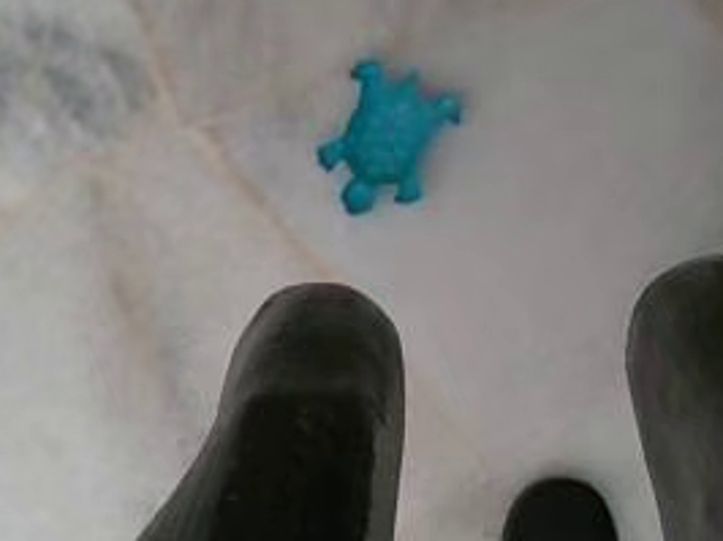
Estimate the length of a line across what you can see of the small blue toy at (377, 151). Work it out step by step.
True span: about 9.2 cm
Opposite edges: (349, 207), (417, 74)
Apparent span = sqrt((417 - 349)^2 + (207 - 74)^2) = 149 px
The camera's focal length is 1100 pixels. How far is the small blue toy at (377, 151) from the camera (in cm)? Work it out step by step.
Depth = focal length * true span / apparent span = 1100 * 9.2 / 149 = 67.9 cm
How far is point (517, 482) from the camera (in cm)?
65.6
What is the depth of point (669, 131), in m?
0.68
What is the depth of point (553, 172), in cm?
67.4
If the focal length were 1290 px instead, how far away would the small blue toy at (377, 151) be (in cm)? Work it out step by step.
Depth = focal length * true span / apparent span = 1290 * 9.2 / 149 = 79.7 cm
